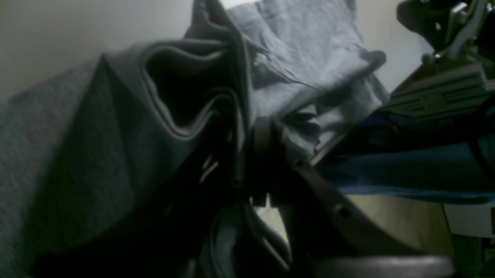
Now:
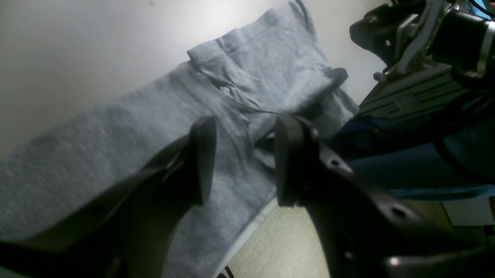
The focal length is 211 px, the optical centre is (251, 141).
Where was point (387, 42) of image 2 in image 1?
[437, 26]
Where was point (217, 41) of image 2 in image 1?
[257, 4]
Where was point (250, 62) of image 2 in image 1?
[287, 32]
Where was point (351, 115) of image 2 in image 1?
[380, 103]
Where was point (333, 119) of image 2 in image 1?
[362, 105]
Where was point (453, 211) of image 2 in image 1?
[452, 217]
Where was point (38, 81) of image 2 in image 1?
[75, 20]
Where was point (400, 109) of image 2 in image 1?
[424, 108]
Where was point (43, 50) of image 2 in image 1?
out of view
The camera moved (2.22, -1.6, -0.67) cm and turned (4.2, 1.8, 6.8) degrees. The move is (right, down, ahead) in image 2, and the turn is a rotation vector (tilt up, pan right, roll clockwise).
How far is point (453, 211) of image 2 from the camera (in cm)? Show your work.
In image 1: (452, 217)
Lens distortion: small
With the camera's turn undone = (452, 217) rotated by (-4.2, -1.8, -6.8) degrees = (453, 208)
Parallax in y = 208 - 211 = -3 px, too small to triangulate
Estimated depth ≈ 227.4 cm
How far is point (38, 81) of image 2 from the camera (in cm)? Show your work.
In image 1: (75, 20)
Lens distortion: small
With the camera's turn undone = (75, 20) rotated by (-4.2, -1.8, -6.8) degrees = (58, 58)
Parallax in y = 58 - 81 = -23 px
Pixels from centre = 58 - 141 = -83 px
Depth = (focal length · move down - pixels from centre · move ahead) / parallax = (211 · (-1.6) - (-83) · (-0.67)) / (-23) = (-337.6 - 55.61) / (-23) = -393.21 / (-23) = 17.1 cm
